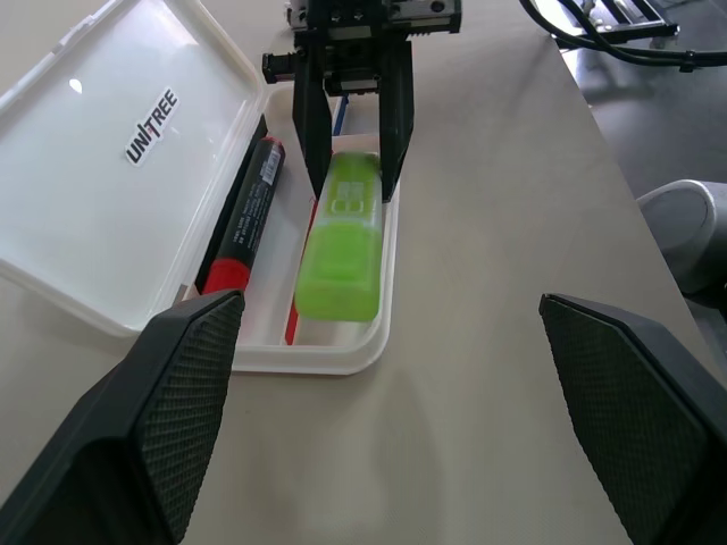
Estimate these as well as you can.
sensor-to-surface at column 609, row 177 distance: 0.228 m
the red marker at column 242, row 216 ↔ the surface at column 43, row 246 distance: 0.083 m
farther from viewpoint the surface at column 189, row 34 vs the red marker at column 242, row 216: the surface at column 189, row 34
